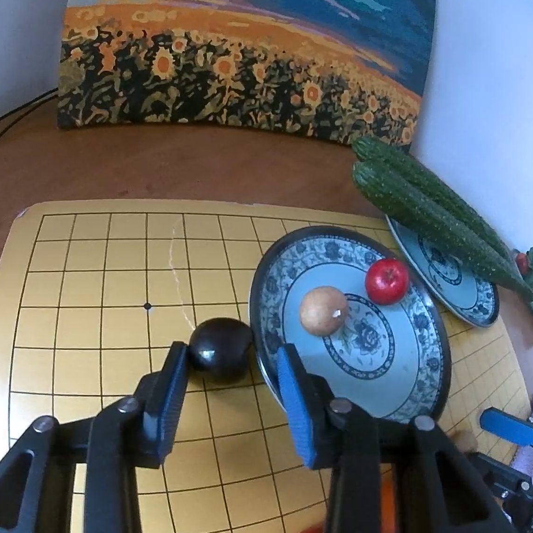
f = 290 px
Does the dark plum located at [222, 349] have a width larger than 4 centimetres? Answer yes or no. no
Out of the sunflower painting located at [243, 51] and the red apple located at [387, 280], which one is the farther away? the sunflower painting
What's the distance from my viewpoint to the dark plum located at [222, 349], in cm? 11.2 centimetres
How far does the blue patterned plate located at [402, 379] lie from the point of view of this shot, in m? 0.143 metres
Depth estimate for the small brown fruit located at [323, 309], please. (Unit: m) 0.131 metres
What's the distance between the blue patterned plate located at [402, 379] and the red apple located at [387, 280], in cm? 6.1 centimetres
